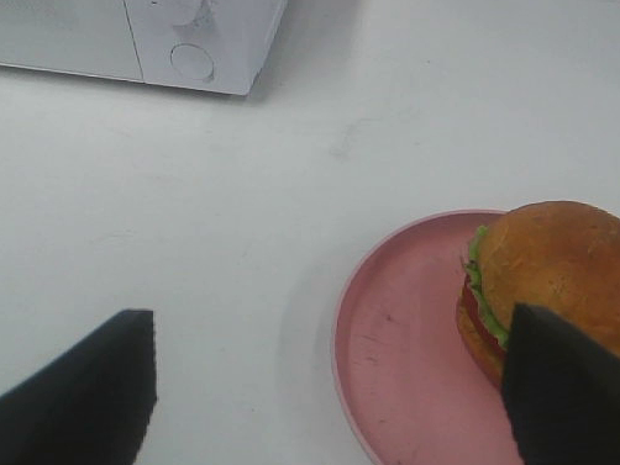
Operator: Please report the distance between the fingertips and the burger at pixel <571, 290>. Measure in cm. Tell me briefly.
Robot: That's about 23 cm.
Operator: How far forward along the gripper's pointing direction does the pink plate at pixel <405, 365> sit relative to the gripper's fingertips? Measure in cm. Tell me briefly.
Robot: About 22 cm.
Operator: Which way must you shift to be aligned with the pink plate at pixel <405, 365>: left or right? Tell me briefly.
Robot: Hmm, right.
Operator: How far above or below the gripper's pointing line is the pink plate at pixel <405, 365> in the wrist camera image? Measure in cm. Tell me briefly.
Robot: Approximately 17 cm down.
